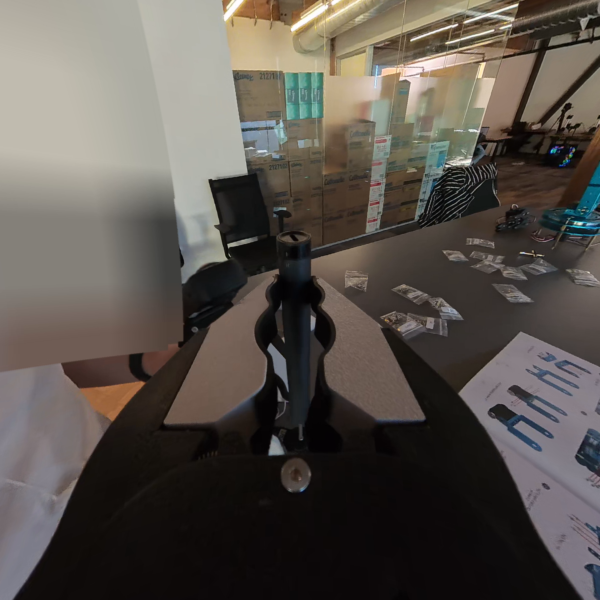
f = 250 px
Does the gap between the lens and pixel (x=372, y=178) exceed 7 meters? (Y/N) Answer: N
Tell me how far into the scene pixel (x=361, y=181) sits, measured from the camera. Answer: 3.08 meters
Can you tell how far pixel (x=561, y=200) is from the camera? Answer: 2.98 meters
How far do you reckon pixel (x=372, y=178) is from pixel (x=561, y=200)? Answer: 2.23 meters
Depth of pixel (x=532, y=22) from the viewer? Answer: 4.23 meters
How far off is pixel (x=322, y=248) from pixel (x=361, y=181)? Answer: 0.92 meters
